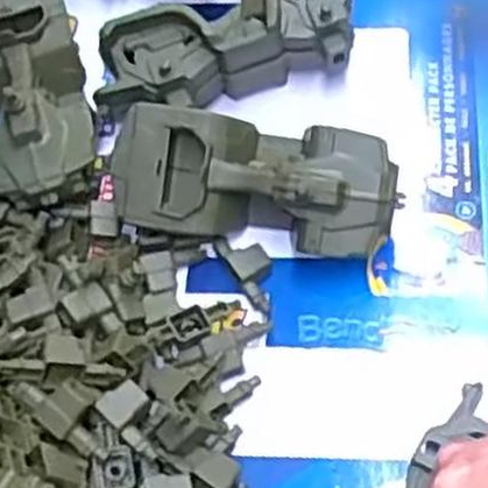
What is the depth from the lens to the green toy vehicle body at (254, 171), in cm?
58.6
